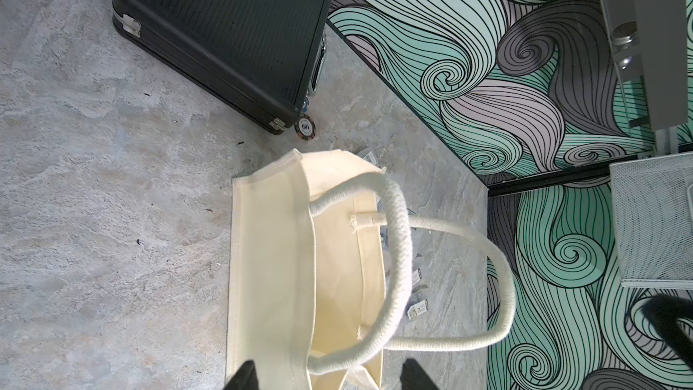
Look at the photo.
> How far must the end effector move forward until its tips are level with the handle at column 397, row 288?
4.2 centimeters
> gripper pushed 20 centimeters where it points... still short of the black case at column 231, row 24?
Yep
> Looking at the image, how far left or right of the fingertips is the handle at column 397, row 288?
Right: 3.4 centimeters
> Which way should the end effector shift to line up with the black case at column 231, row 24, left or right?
Left
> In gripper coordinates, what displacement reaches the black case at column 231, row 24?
Left: 11.5 centimeters, then up: 13.2 centimeters, then forward: 31.6 centimeters
